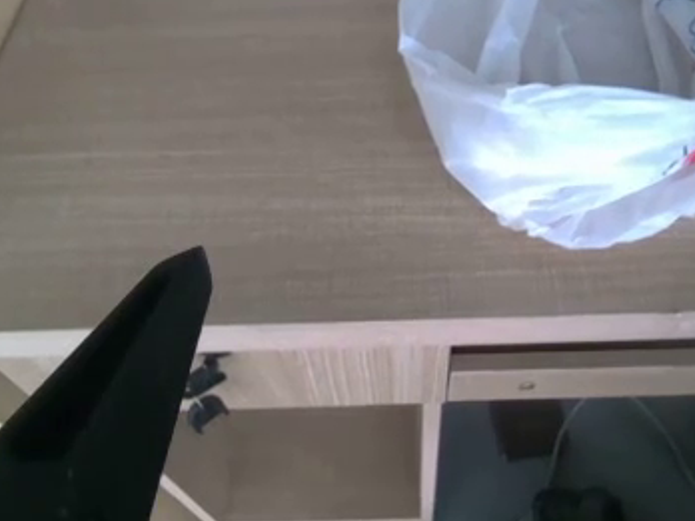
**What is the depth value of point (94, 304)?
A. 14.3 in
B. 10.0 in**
A.

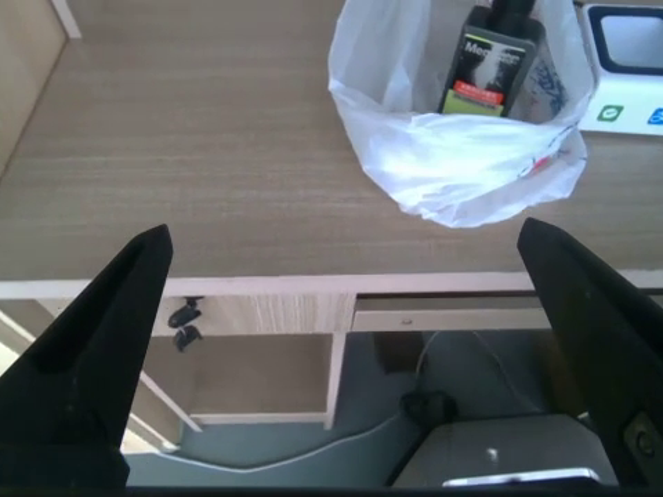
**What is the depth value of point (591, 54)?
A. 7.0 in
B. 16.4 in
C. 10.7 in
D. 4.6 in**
B.

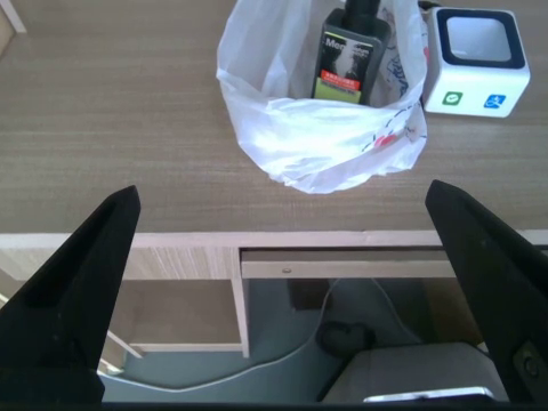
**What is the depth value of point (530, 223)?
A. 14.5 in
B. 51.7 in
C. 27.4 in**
A.

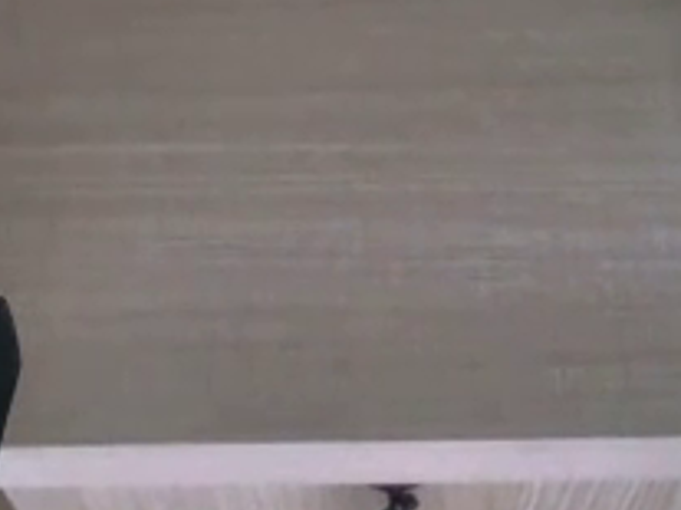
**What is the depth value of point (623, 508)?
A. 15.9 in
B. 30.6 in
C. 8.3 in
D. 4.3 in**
A.

